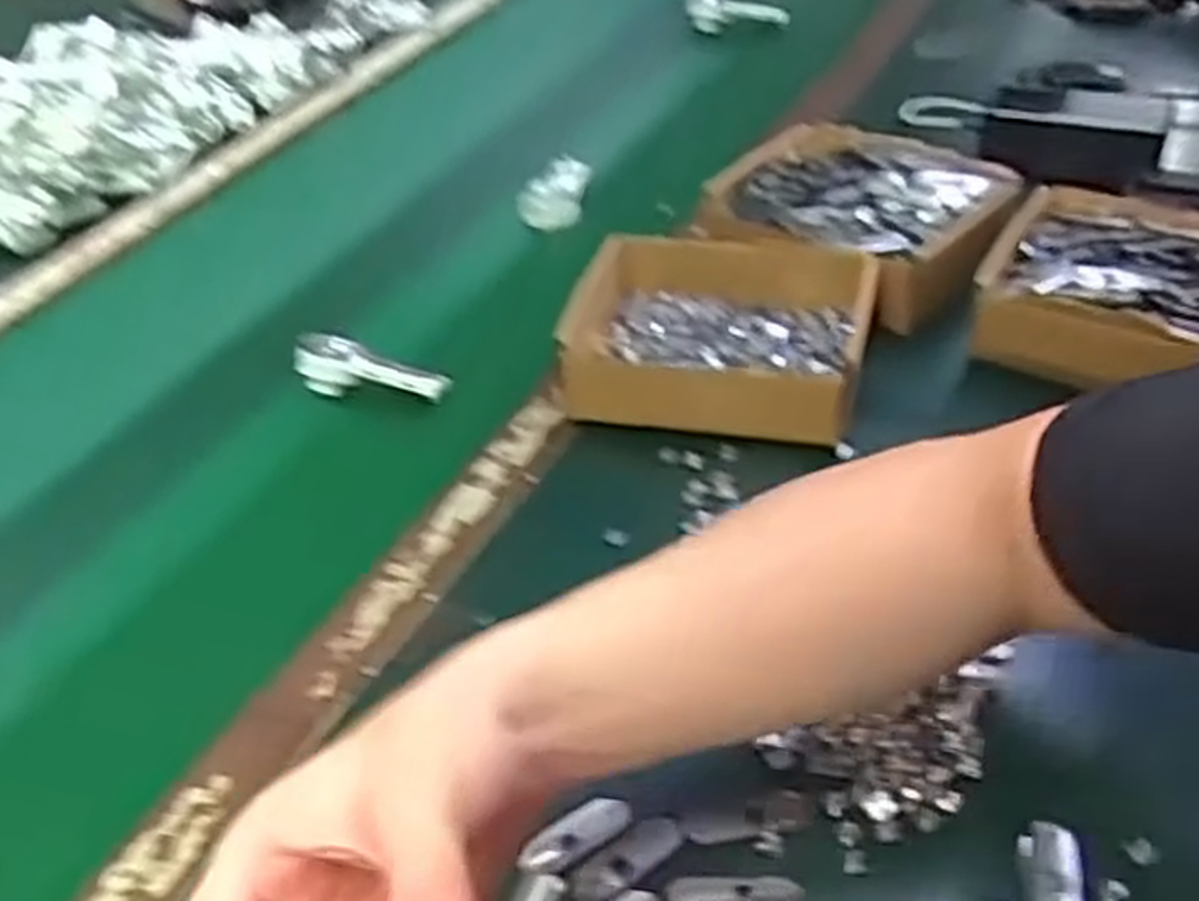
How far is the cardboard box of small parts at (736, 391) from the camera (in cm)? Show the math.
Edge pixels: (557, 319), (865, 350)
Physical size ≈ 18.6 cm
Size in the image = √((865 - 557)² + (350 - 319)²) = 310 px
Focal length ≈ 1230 px
Distance from the camera = focal length · physical size / size in the image = 1230 · 18.6 / 310 = 73.8 cm
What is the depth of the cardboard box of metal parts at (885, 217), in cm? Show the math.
Edge pixels: (718, 171), (963, 293)
Physical size ≈ 18.5 cm
Size in the image = √((963 - 718)² + (293 - 171)²) = 274 px
Distance from the camera = focal length · physical size / size in the image = 1230 · 18.5 / 274 = 83.0 cm
